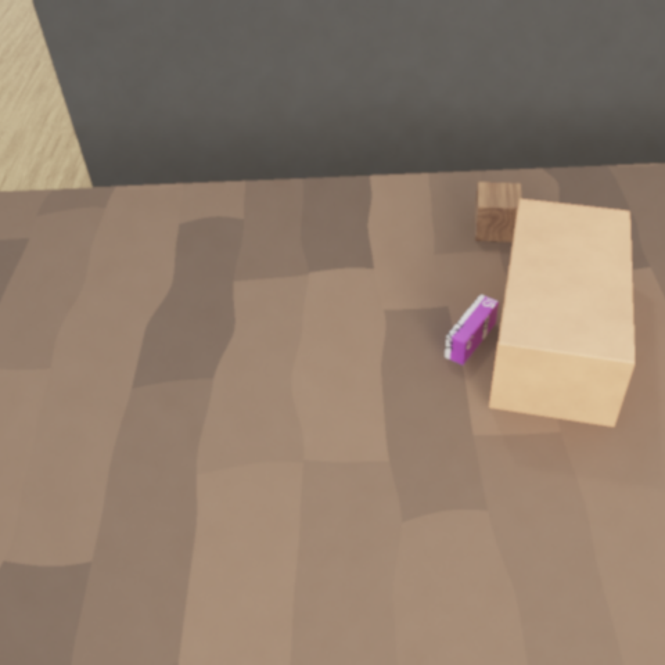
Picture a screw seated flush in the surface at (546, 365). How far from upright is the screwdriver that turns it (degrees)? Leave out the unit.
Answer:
90
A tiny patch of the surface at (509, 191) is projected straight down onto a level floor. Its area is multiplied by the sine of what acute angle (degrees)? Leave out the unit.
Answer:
90
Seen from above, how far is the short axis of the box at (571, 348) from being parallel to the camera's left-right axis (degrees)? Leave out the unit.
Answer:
18
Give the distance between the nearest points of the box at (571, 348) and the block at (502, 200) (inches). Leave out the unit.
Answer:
1.0
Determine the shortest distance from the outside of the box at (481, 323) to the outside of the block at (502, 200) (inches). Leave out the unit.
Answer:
3.8
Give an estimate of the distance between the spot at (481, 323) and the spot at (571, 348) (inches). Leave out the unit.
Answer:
3.6
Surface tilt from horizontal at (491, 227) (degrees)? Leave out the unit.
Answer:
90
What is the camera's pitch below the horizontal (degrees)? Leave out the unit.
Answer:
44
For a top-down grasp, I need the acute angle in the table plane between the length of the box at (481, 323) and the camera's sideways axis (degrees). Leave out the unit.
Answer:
54
